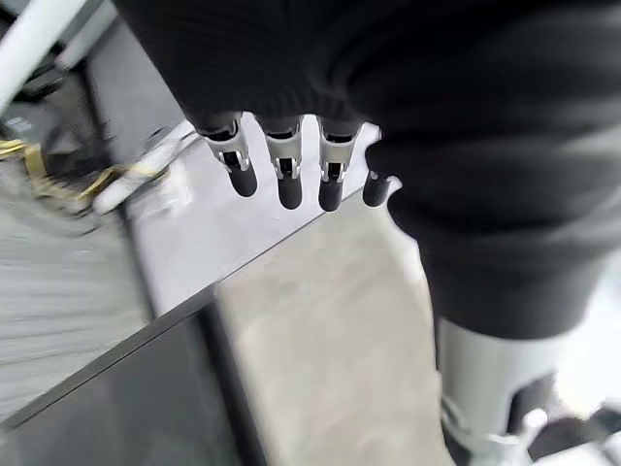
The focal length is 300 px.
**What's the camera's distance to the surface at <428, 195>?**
Roughly 5.9 centimeters.

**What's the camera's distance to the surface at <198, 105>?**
Roughly 8.2 centimeters.

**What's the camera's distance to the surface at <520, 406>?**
Roughly 7.2 centimeters.

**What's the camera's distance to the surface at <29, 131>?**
Roughly 78.4 centimeters.

